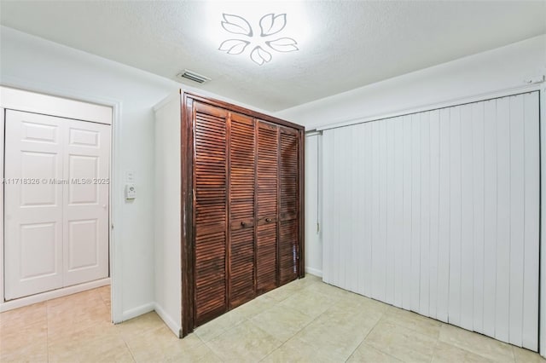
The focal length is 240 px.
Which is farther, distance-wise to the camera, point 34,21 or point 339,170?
point 339,170

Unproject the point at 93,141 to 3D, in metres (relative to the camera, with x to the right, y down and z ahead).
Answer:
(-2.30, -0.52, 3.05)

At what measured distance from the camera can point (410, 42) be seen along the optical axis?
74.7 inches

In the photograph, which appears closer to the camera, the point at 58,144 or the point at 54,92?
the point at 54,92

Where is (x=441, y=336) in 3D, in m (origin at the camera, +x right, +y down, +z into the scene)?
(1.41, 1.30, 2.00)

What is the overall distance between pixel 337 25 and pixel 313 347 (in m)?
2.41

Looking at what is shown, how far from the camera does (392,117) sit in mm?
2514

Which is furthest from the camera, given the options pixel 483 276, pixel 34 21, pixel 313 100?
pixel 313 100

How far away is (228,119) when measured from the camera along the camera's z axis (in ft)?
7.68

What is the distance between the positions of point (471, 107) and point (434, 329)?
1962 millimetres

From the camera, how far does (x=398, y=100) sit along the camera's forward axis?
2500 mm

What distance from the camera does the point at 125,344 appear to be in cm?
188

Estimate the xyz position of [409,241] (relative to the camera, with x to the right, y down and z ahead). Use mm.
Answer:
(1380, 610, 2418)

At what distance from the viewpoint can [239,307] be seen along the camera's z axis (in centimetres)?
244

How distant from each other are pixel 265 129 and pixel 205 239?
138 cm

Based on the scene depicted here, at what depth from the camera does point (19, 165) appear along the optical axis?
2.56m

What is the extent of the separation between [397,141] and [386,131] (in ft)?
0.50

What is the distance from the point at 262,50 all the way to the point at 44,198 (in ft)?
9.55

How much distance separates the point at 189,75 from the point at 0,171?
7.18 feet

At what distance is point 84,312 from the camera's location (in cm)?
238

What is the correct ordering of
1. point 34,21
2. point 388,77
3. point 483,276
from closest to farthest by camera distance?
point 34,21
point 483,276
point 388,77

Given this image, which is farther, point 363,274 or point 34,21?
point 363,274

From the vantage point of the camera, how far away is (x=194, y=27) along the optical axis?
5.64 feet
